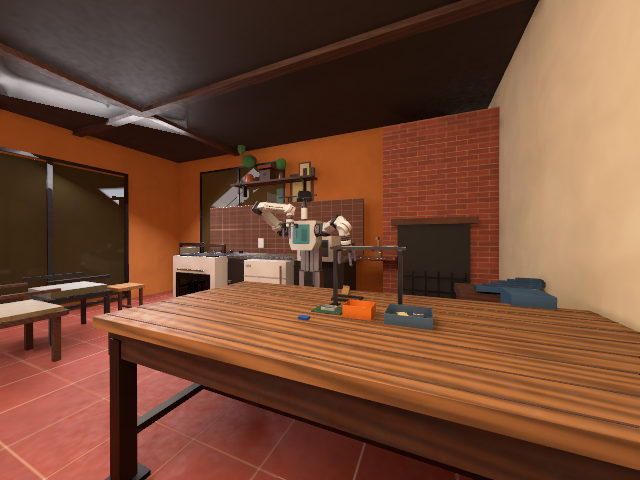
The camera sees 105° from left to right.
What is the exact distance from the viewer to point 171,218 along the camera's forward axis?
18.936 feet

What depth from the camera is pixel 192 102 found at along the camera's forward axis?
3.168 meters

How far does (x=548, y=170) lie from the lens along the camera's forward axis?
1.738m

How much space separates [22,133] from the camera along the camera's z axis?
3.638m

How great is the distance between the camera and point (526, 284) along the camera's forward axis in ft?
5.890

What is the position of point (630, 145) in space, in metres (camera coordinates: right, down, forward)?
(1.321, -0.402, 1.042)

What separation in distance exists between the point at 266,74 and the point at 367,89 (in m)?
1.221

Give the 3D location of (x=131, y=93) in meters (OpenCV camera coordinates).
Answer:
(-2.377, -1.847, 3.089)

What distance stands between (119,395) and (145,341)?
0.401 meters

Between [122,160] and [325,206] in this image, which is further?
[122,160]

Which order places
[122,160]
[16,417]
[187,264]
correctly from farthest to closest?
[122,160], [187,264], [16,417]

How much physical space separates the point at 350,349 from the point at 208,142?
4.747 meters

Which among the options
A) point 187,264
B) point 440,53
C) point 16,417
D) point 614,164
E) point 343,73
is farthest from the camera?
point 187,264

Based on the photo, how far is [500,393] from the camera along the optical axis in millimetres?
604

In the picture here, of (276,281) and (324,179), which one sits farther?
(324,179)

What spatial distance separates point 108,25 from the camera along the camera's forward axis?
210.4cm

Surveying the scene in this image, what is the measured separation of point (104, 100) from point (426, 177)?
437.4 cm

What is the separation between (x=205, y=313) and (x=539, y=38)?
3.039 m

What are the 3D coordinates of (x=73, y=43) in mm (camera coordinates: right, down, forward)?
(-2312, -1843, 2297)

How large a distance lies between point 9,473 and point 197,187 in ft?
17.066

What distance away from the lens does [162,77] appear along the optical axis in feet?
9.130

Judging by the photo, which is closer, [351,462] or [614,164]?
[614,164]

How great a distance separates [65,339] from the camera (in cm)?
296.4
